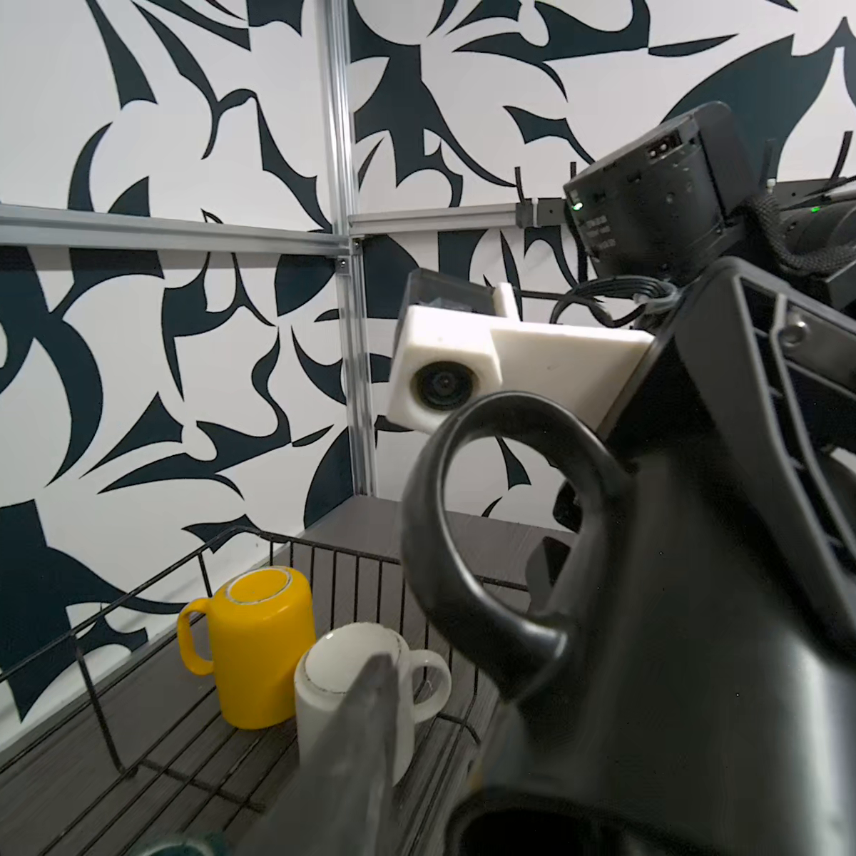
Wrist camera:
Prompt: To get my fingers lined up with the yellow mug located at (262, 631), which way and how far do I move sideways? Answer in centimeters.
Response: Around 16.9cm left.

Prompt: How much more forward travel do the fingers need to be level with the white mug located at (334, 661)? Answer in centimeters.
Response: Still 17.2cm.

Prompt: Is it a move to the right to line the TCP up with the white mug located at (334, 661)?
Response: No.

Prompt: What is the projected distance from the fingertips to the yellow mug located at (262, 631) along the approach direction? Answer in centimeters.
Response: 20.4cm along the approach axis.

